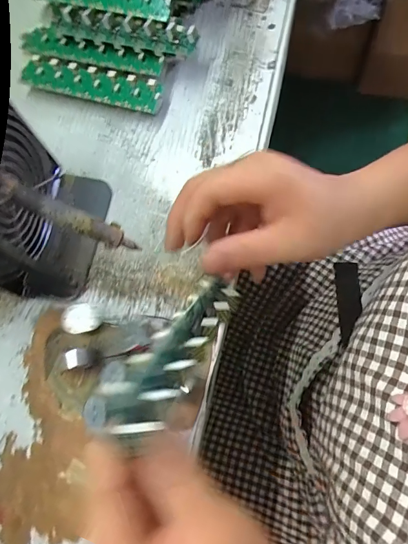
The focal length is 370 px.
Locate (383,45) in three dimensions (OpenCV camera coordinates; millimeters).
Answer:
(483, -608, 1006)

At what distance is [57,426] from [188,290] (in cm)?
13.8

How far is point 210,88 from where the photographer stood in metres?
0.351

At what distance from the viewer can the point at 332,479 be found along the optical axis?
225 millimetres

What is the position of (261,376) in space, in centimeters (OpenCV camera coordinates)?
(7.2, 13.1, 47.1)

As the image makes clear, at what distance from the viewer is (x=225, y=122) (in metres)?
0.336

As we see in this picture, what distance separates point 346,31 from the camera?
0.965 m

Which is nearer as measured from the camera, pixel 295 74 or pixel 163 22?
pixel 163 22

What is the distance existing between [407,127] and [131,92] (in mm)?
1313

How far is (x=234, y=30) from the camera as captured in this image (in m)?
0.367

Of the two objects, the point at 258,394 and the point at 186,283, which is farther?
the point at 258,394

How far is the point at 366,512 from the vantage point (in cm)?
19.4

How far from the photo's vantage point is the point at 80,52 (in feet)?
1.132

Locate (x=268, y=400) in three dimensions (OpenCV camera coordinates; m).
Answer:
(0.079, 0.158, 0.458)

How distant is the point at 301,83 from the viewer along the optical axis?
1180 millimetres

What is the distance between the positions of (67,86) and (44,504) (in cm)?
34.1

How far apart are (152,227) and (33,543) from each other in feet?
0.782

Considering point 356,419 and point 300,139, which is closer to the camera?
point 356,419

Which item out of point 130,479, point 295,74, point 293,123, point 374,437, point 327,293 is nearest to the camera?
point 130,479

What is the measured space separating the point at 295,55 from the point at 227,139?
0.923 metres

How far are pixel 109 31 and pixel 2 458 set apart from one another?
1.192 ft

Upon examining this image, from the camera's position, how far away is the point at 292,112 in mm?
1312

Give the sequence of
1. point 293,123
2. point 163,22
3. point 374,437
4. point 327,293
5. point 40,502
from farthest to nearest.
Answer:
point 293,123 > point 327,293 > point 163,22 > point 40,502 > point 374,437
